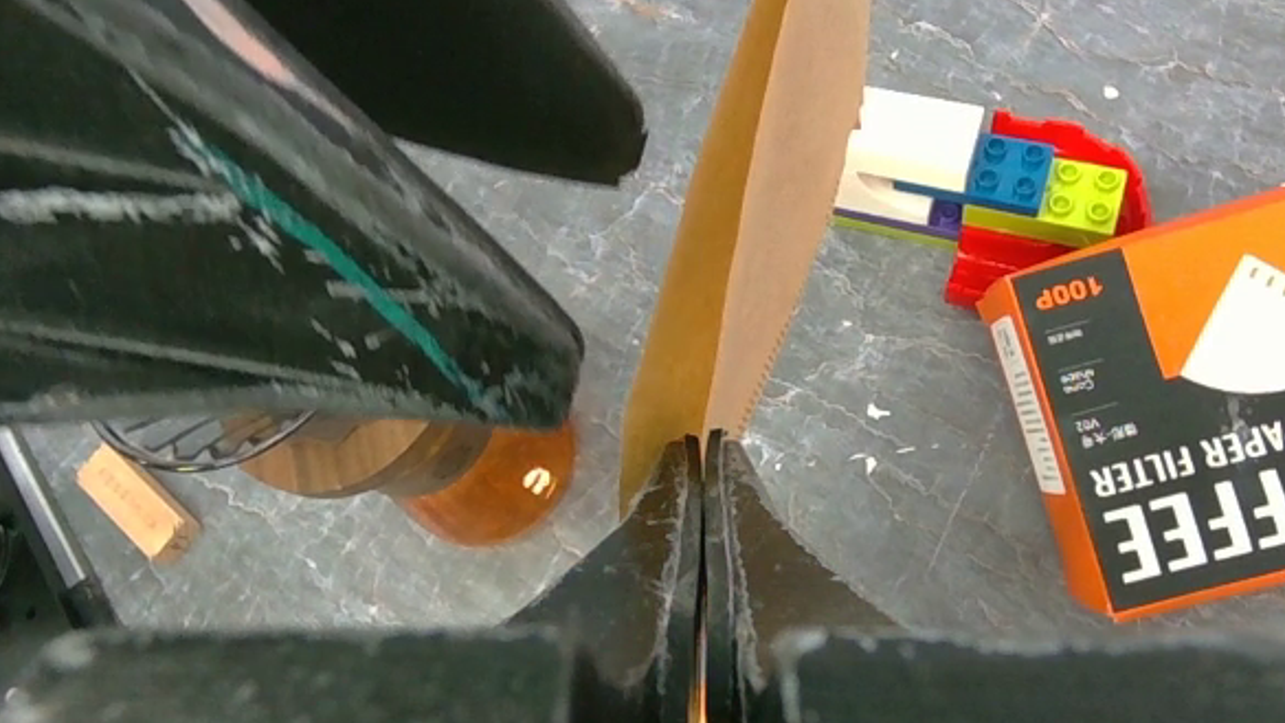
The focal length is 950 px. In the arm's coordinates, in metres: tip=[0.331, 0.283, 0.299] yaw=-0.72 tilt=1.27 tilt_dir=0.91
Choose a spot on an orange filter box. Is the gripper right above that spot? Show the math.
Orange filter box: at (1235, 436)
Going straight down, the gripper lands at: (705, 459)
Offset right in the image ≈ 0.155 m
Offset up in the image ≈ 0.060 m
Image right, in the arm's axes = (cos(yaw), sin(yaw)) = (cos(-0.72), sin(-0.72)) = (0.752, -0.659)
Image up, in the arm's axes = (-sin(yaw), cos(yaw)) = (0.659, 0.752)
Move = offset right × image right + offset up × image up = 0.155 × (0.752, -0.659) + 0.060 × (0.659, 0.752) = (0.156, -0.057) m
Target = tip + move = (0.331, 0.283) + (0.156, -0.057) = (0.487, 0.226) m
Length of the move = √(0.156² + (-0.057)²) = 0.166 m
Lined up (within 0.02 m)? 0.166 ≥ 0.02, so no
